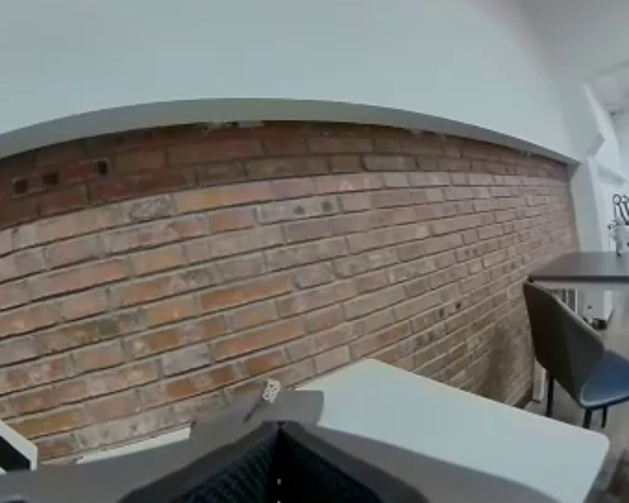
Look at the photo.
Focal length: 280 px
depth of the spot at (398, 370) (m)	0.678
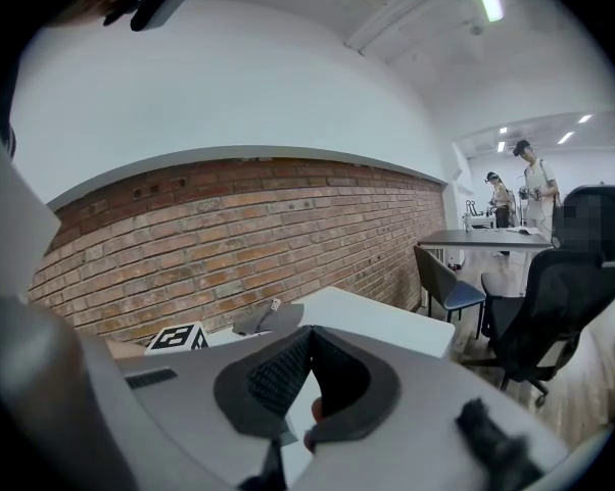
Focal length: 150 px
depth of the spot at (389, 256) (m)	1.132
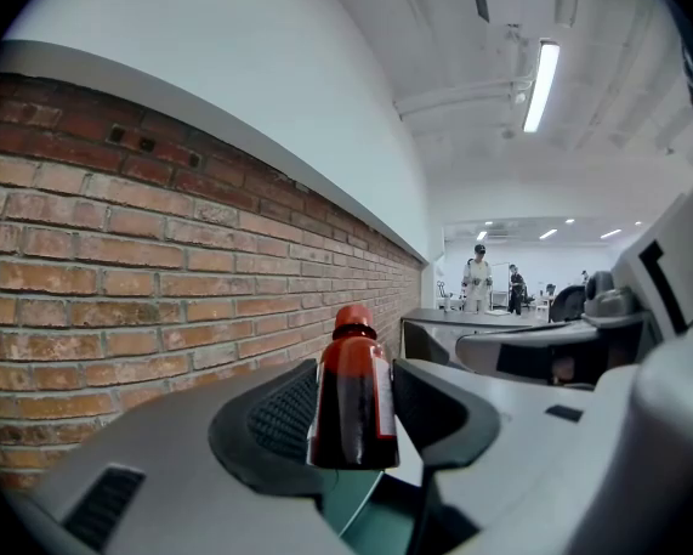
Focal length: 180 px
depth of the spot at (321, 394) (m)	0.091
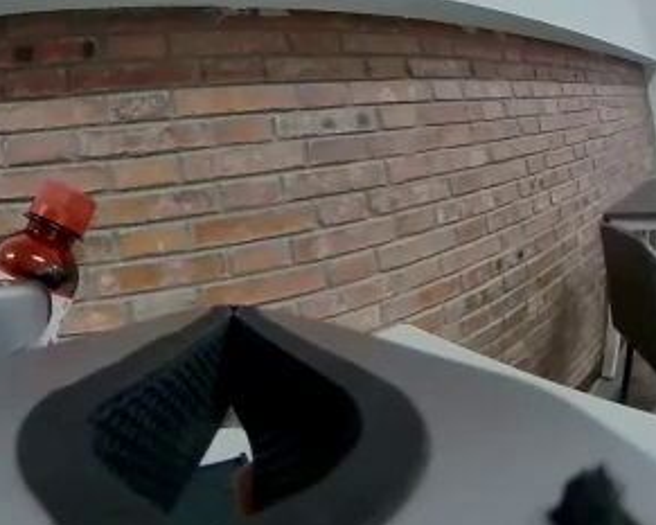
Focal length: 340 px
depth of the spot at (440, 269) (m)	0.863
